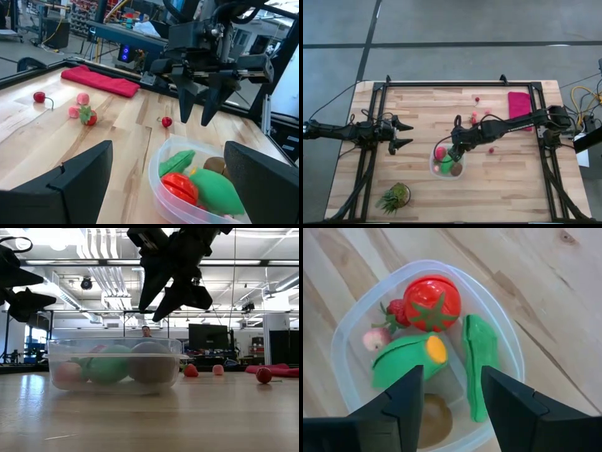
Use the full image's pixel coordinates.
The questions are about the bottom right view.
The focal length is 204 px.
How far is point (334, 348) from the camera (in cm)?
27.1
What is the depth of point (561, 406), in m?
0.063
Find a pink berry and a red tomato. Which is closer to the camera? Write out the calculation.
Pink berry: at (374, 340), depth ≈ 21.5 cm
Red tomato: at (432, 301), depth ≈ 17.4 cm
Compare the depths: 17.4 < 21.5
Answer: red tomato
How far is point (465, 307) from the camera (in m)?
0.216
